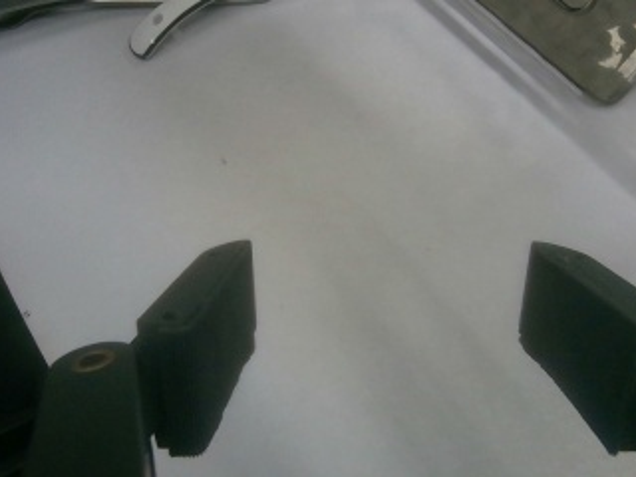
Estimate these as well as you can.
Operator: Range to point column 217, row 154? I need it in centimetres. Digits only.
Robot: 20.9
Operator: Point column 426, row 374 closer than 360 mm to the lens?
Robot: Yes.
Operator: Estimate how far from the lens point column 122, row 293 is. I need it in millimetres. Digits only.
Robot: 190
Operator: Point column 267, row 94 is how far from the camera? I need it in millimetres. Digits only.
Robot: 217
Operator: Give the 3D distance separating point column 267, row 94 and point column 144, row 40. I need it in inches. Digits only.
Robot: 2.8
